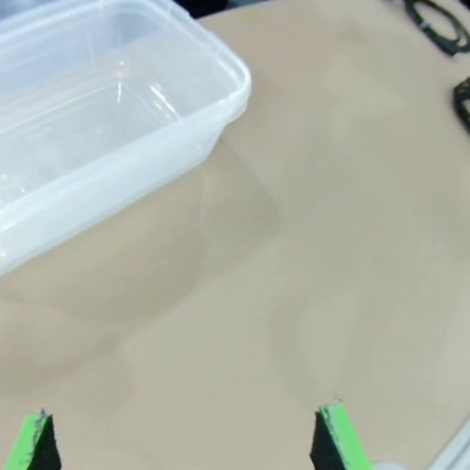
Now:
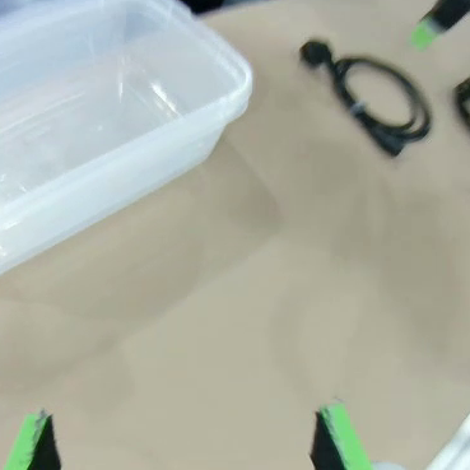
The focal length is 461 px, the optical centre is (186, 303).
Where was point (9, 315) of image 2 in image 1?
[9, 316]
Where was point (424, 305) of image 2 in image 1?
[424, 305]
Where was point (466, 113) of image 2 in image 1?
[465, 114]
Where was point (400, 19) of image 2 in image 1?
[399, 20]
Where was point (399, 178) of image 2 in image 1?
[398, 180]
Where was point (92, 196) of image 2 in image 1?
[91, 198]
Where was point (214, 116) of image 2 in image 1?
[213, 117]
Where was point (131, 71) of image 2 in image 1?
[131, 73]
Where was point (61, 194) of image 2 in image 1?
[61, 195]
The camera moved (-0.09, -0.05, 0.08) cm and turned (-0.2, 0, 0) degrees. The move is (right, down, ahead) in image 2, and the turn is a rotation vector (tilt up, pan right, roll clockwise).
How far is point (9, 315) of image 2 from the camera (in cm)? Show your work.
Match in image 1: (9, 316)
Lens distortion: too large to triangulate
Depth by eye ≈ 38.8 cm
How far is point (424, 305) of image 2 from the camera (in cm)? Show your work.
Match in image 1: (424, 305)
Lens distortion: too large to triangulate
Depth by eye ≈ 45.4 cm
